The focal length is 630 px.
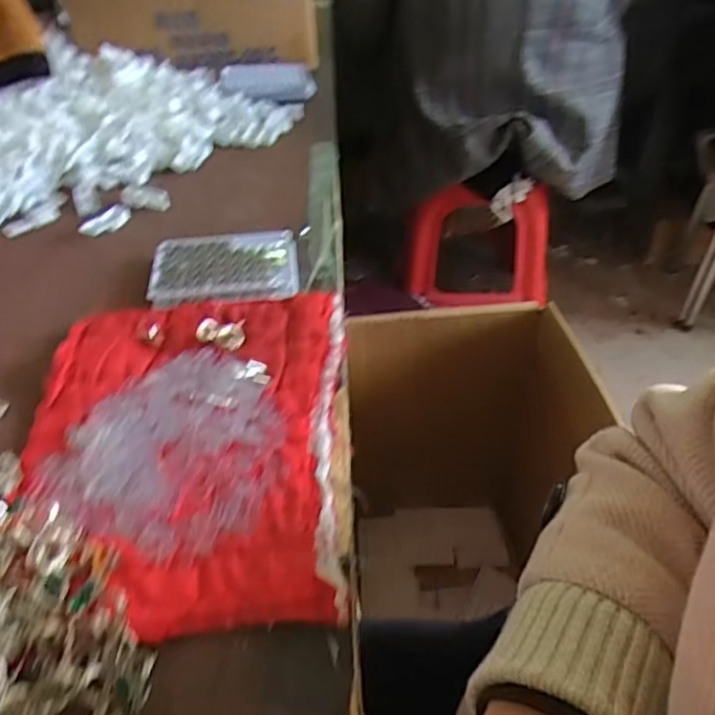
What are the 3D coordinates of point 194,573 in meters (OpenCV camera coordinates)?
(-0.095, 0.126, 0.371)

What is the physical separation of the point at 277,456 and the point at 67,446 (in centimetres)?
14.7

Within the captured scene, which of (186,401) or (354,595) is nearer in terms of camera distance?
(354,595)

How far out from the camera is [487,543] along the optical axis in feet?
3.76

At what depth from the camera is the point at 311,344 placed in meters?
0.52

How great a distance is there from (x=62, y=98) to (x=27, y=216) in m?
0.20

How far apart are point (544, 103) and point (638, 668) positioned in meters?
1.12

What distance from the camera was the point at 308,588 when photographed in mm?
358

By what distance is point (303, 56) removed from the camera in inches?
43.46

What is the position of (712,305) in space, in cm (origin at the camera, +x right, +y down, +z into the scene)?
(111.5, -16.4, 199.0)

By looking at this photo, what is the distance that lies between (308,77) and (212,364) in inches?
27.05

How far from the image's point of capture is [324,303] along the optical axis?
0.56m

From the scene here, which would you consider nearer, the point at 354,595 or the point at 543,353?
the point at 354,595

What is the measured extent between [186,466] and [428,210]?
1.10m

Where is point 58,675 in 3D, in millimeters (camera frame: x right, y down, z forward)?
(-147, 157, 313)

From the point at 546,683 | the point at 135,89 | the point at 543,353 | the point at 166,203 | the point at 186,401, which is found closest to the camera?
the point at 546,683

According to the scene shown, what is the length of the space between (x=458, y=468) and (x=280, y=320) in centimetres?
69.1

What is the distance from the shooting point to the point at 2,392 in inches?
19.82

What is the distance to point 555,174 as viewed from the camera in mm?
1268

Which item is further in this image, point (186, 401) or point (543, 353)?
point (543, 353)

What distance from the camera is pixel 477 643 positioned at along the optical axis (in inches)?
19.66

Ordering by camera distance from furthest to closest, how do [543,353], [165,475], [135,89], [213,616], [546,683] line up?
[543,353]
[135,89]
[165,475]
[213,616]
[546,683]

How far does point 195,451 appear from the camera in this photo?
0.44 meters
